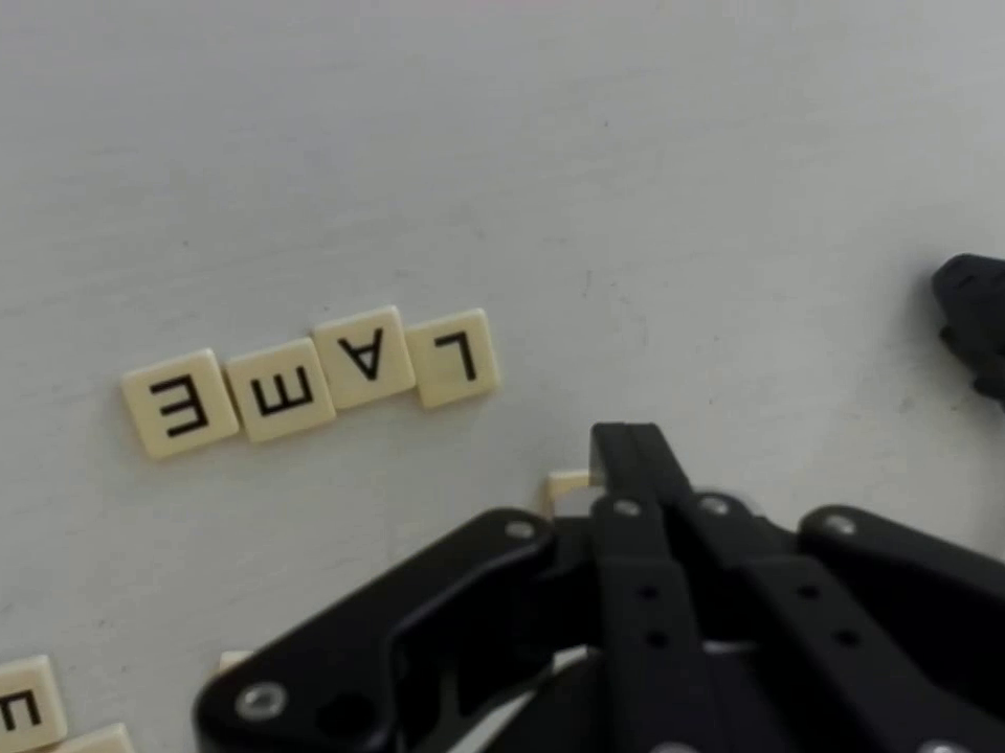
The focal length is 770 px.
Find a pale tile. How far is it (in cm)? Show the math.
Position in the image: (452, 357)
Endpoints: (443, 318), (463, 399)
Size in pixels = √((463 - 443)² + (399 - 318)²) = 83 px
Actual size ≈ 1.9 cm
Depth = focal length × actual size / size in pixels = 770 × 1.9 / 83 = 17.6 cm
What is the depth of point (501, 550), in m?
0.114
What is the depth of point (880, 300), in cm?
21.0
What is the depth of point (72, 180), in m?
0.147
